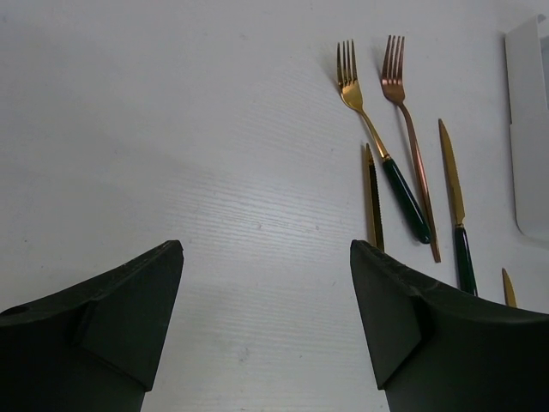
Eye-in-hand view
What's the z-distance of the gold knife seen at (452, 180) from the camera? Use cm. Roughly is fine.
33
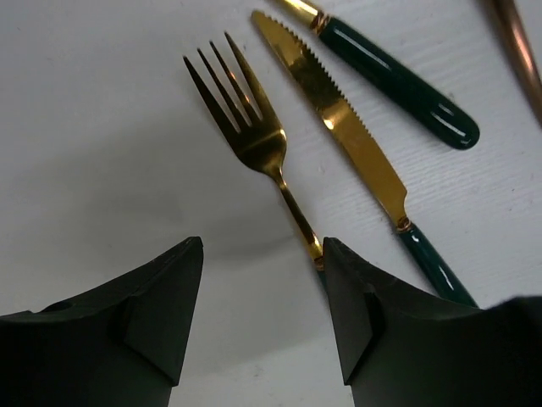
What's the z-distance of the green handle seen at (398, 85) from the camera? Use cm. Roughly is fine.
14
